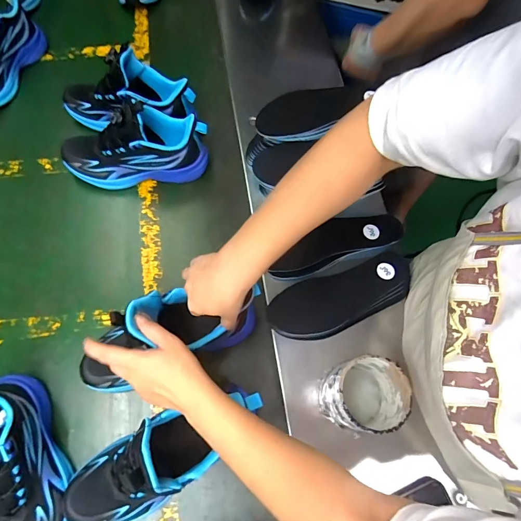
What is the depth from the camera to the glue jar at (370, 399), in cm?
44.0
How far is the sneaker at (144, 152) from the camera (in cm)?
59.1
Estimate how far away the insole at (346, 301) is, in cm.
52.6
